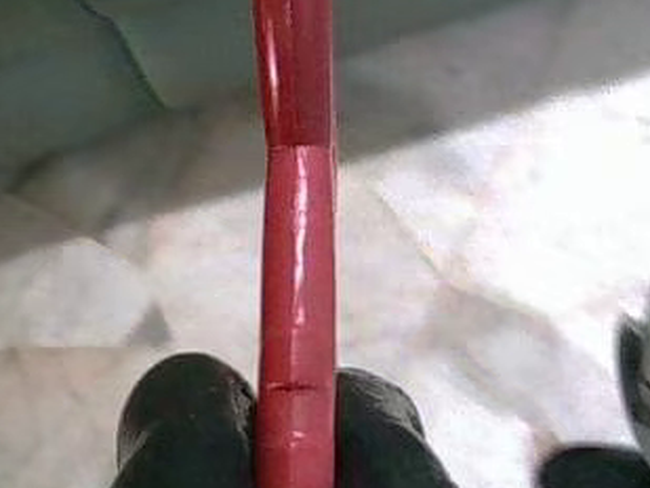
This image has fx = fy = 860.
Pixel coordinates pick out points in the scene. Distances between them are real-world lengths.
Query: For the log: distance between the spot at 373,266 and the spot at 482,285? Use a full sentence.
Result: In the real scene, the spot at 373,266 and the spot at 482,285 are separated by 4.2 inches, point to point.
Query: What is the depth value of the spot at 146,308? Use a full sentence.
Result: Measured from the camera, the spot at 146,308 is 34.5 inches away.
Query: Depth reading at the spot at 556,99? Use a full sentence.
Result: The estimated depth of the spot at 556,99 from the camera is 36.6 inches.
Query: Depth reading at the spot at 131,228? Use a full sentence.
Result: Measured from the camera, the spot at 131,228 is 36.4 inches away.
Query: How much distance separates the camera from the spot at 508,476? Tell me briefly.
Result: The depth of the spot at 508,476 is 28.8 inches.
Query: Length of the straight line joining the spot at 556,99 and the spot at 146,308? Use a full sentence.
Result: Between the spot at 556,99 and the spot at 146,308, the distance is 18.5 inches.
Query: How far does the spot at 112,346 lie from the point of view of this shot? Tell me briefly.
Result: The depth of the spot at 112,346 is 34.0 inches.
Query: how far is it the spot at 131,228 to the spot at 112,346
Use a full sentence.
Result: Measured point to point, the spot at 131,228 and the spot at 112,346 are 5.4 inches apart.
